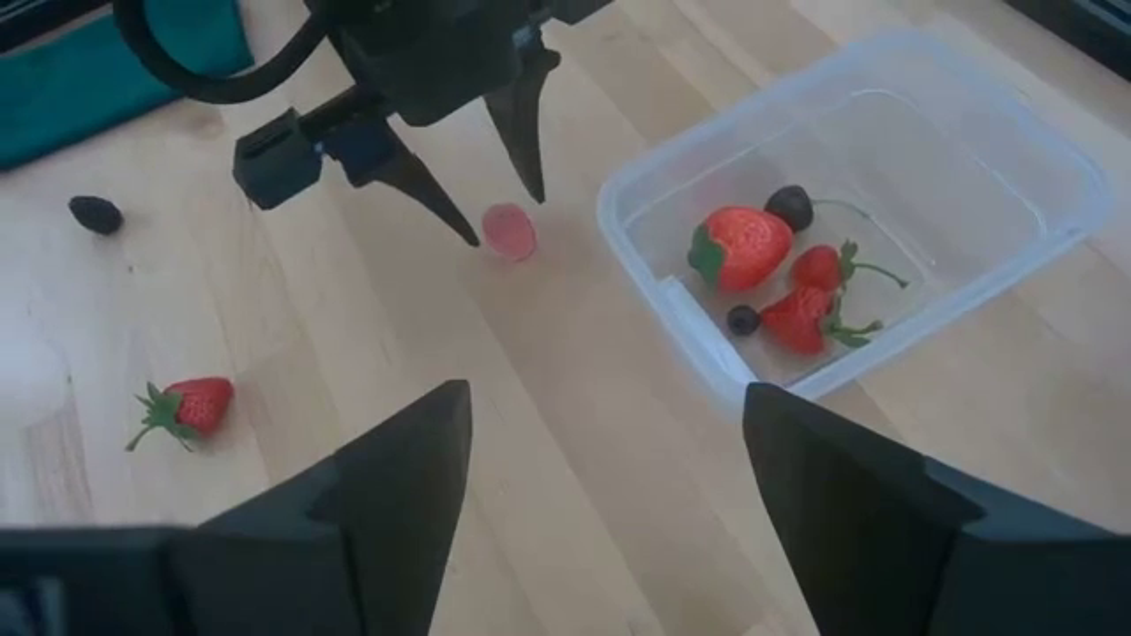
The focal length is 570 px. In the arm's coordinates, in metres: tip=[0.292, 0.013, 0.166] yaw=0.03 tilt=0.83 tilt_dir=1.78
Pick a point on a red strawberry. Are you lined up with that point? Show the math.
Red strawberry: at (803, 317)
Spot straight below the gripper: (659, 523)
Offset right in the image ≈ 0.078 m
Offset up in the image ≈ 0.093 m
Image right, in the arm's axes = (cos(yaw), sin(yaw)) = (cos(0.03), sin(0.03)) = (1.000, 0.030)
Image up, in the arm's axes = (-sin(yaw), cos(yaw)) = (-0.030, 1.000)
Move = offset right × image right + offset up × image up = 0.078 × (1.000, 0.030) + 0.093 × (-0.030, 1.000) = (0.075, 0.095) m
Target = tip + move = (0.292, 0.013) + (0.075, 0.095) = (0.367, 0.108) m
Length of the move = √(0.075² + 0.095²) = 0.121 m
Lined up (within 0.02 m)? 0.121 ≥ 0.02, so no
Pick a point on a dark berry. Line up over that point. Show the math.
Dark berry: at (96, 212)
Spot straight below the gripper: (659, 523)
Offset right in the image ≈ -0.359 m
Offset up in the image ≈ 0.199 m
Image right, in the arm's axes = (cos(yaw), sin(yaw)) = (cos(0.03), sin(0.03)) = (1.000, 0.030)
Image up, in the arm's axes = (-sin(yaw), cos(yaw)) = (-0.030, 1.000)
Move = offset right × image right + offset up × image up = -0.359 × (1.000, 0.030) + 0.199 × (-0.030, 1.000) = (-0.365, 0.188) m
Target = tip + move = (0.292, 0.013) + (-0.365, 0.188) = (-0.073, 0.201) m
Length of the move = √((-0.365)² + 0.188²) = 0.411 m
Lined up before the move (within 0.02 m)? 0.411 ≥ 0.02, so no
